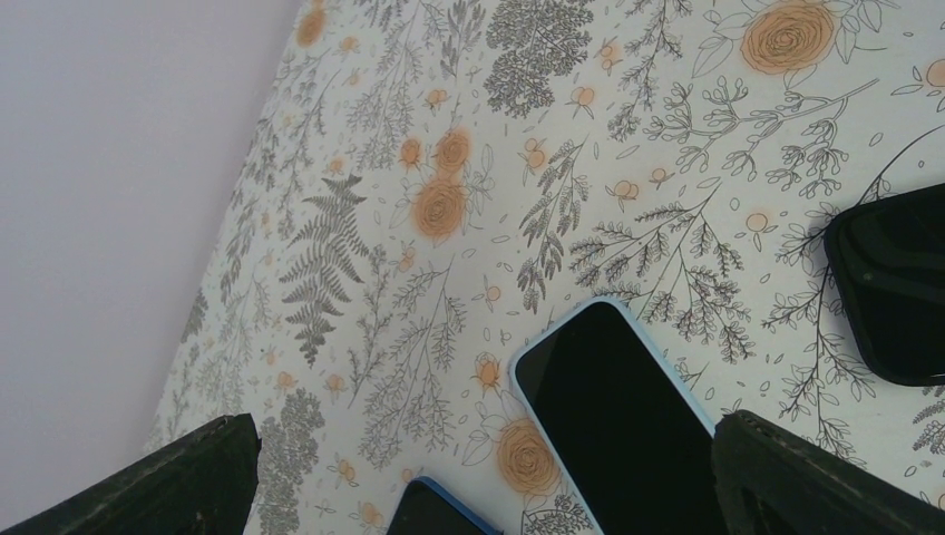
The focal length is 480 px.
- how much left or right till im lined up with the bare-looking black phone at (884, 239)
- 17cm to the right to line up with the bare-looking black phone at (884, 239).
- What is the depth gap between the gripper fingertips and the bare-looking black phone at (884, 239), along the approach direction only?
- Roughly 12cm.
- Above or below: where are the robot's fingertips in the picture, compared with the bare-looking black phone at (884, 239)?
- The robot's fingertips appear below the bare-looking black phone at (884, 239) in the picture.
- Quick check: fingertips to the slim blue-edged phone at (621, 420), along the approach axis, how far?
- Still 11cm.
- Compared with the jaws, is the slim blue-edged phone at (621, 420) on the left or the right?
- That's right.
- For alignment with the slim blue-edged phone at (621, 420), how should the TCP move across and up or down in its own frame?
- To line the gripper up with the slim blue-edged phone at (621, 420) in its own frame, it should move 7cm to the right and 10cm down.
